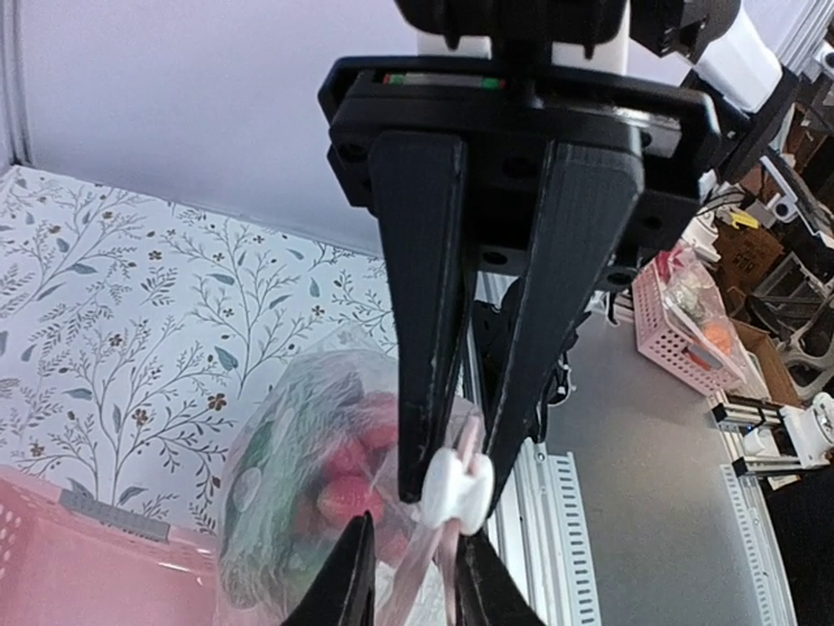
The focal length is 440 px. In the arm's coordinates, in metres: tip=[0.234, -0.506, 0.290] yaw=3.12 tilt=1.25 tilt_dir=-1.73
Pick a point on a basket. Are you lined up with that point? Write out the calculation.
Basket: at (85, 561)
Spot straight below the gripper: (414, 531)
Error right in the image ≈ -0.165 m
Error up in the image ≈ 0.000 m
Image right, in the arm's axes = (cos(yaw), sin(yaw)) = (cos(3.12), sin(3.12)) = (-1.000, 0.022)
Image up, in the arm's axes = (-sin(yaw), cos(yaw)) = (-0.022, -1.000)
Move = error right × image right + error up × image up = -0.165 × (-1.000, 0.022) + 0.000 × (-0.022, -1.000) = (0.165, -0.004) m
Target = tip + move = (0.234, -0.506) + (0.165, -0.004) = (0.399, -0.510) m
Distance to move = √(0.165² + (-0.004)²) = 0.165 m
Lined up (within 0.02 m)? 0.165 ≥ 0.02, so no
